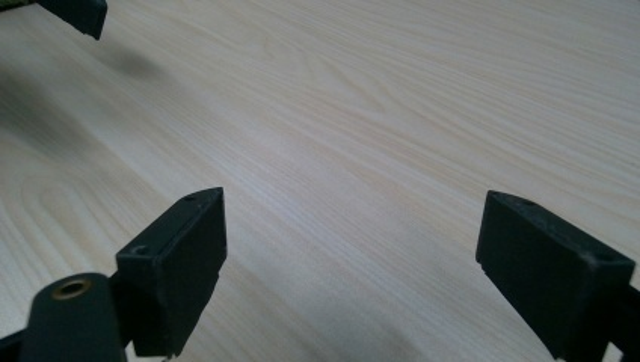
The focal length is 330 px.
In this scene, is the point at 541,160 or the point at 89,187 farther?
the point at 541,160

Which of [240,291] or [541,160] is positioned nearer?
[240,291]

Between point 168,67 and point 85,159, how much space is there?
9.1 cm

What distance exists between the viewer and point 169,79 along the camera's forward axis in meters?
0.223

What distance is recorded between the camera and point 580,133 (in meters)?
0.213

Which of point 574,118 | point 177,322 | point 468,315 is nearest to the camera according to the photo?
point 177,322

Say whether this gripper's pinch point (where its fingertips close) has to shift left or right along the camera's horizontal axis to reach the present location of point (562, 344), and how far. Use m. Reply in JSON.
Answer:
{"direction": "right", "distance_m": 0.043}

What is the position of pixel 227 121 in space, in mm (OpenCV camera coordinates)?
(-56, -36, 200)

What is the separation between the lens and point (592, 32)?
1.010 feet

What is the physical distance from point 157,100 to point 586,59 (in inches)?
13.33

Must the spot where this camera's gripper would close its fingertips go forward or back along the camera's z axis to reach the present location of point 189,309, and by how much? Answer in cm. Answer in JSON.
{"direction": "back", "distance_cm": 4.0}

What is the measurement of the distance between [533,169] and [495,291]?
8.7cm

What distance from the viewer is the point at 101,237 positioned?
0.147 meters

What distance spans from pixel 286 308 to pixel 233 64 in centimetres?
18.0

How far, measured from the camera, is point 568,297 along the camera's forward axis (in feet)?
0.223

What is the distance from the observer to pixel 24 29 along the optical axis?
253 millimetres

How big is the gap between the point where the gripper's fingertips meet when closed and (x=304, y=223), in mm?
51

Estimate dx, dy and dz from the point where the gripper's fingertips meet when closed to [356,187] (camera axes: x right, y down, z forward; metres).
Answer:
(0.011, -0.003, 0.061)

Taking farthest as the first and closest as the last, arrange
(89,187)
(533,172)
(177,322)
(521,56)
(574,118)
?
(521,56) → (574,118) → (533,172) → (89,187) → (177,322)

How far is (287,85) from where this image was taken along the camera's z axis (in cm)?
22.6

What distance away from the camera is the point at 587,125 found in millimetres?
218

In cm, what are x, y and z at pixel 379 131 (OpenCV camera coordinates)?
(3.7, -3.0, 20.2)

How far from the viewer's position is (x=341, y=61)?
0.250 meters

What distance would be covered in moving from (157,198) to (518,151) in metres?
0.206

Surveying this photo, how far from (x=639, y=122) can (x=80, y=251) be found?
0.340 m

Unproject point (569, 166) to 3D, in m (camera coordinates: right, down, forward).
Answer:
(0.148, -0.008, 0.193)

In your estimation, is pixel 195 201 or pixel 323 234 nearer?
pixel 195 201
